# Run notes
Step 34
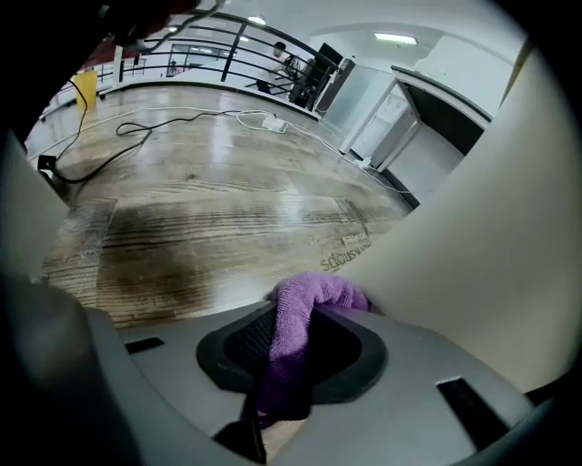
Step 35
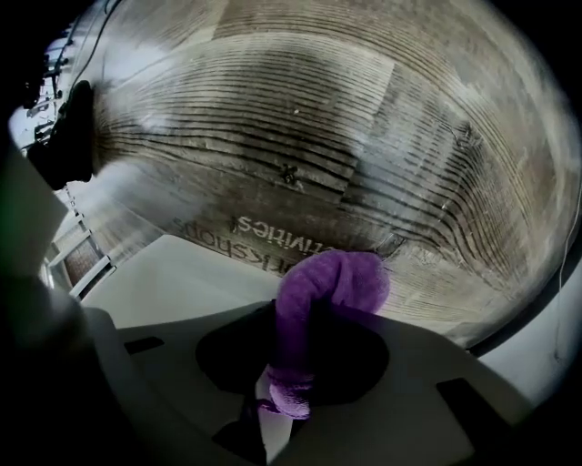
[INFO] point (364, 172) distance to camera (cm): 7.0
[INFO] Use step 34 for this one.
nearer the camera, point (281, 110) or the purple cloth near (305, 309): purple cloth near (305, 309)
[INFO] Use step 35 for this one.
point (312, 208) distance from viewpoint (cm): 9.0
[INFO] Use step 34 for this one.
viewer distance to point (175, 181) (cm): 19.1
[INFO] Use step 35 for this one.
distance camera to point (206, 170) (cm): 8.8
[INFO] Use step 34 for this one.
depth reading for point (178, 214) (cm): 16.5
